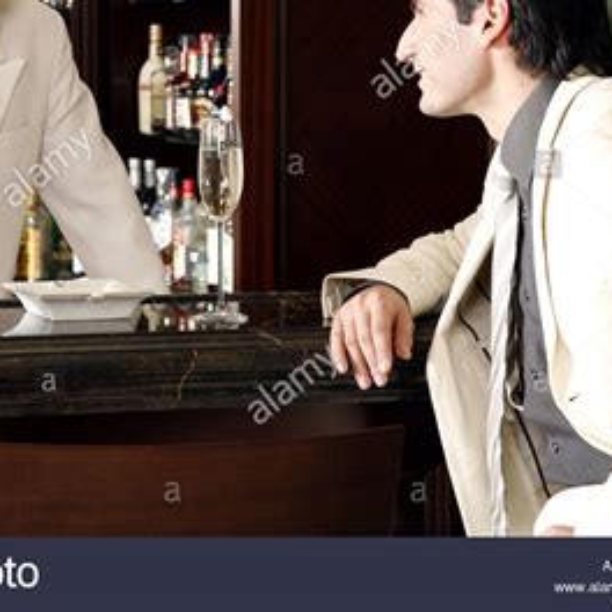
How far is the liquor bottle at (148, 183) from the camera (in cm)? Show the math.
Opposite edges: (147, 158), (146, 215)
Actual size ≈ 15.7 cm
Size in the image = √((147 - 146)² + (215 - 158)²) = 57 px
Focal length ≈ 1700 px
Distance = focal length · actual size / size in the image = 1700 · 15.7 / 57 = 468.2 cm
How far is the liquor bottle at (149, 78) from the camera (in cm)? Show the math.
Opposite edges: (158, 23), (141, 133)
Actual size ≈ 30.4 cm
Size in the image = √((158 - 141)² + (133 - 23)²) = 111 px
Distance = focal length · actual size / size in the image = 1700 · 30.4 / 111 = 465.6 cm
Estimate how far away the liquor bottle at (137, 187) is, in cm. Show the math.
Opposite edges: (138, 157), (144, 211)
Actual size ≈ 15.0 cm
Size in the image = √((144 - 138)² + (211 - 157)²) = 54 px
Distance = focal length · actual size / size in the image = 1700 · 15.0 / 54 = 472.2 cm
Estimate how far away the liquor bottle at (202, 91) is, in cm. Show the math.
Opposite edges: (205, 32), (197, 129)
Actual size ≈ 24.5 cm
Size in the image = √((205 - 197)² + (129 - 32)²) = 97 px
Distance = focal length · actual size / size in the image = 1700 · 24.5 / 97 = 429.4 cm
